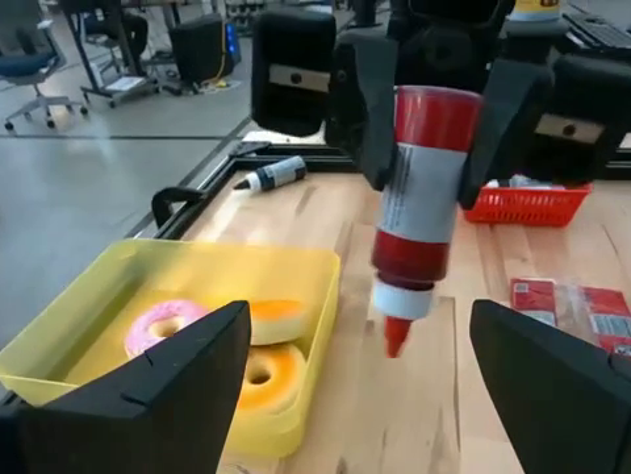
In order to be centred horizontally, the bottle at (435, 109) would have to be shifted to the left.
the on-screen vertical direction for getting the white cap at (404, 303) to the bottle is up
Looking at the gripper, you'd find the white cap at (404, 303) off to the right in this shot.
